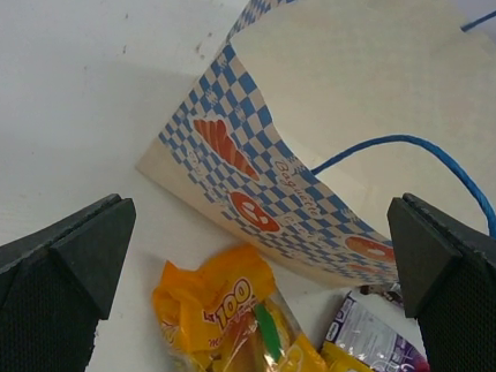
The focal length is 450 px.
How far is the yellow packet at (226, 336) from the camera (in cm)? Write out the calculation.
True size ≈ 11.8 cm
Endpoints: (176, 366), (285, 303)
Size in pixels = sqrt((285 - 176)^2 + (366 - 303)^2) = 126 px
Distance from the camera = focal length * true size / size in pixels = 450 * 11.8 / 126 = 42.1 cm
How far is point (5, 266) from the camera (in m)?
0.093
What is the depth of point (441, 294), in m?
0.081
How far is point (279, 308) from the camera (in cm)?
45.0
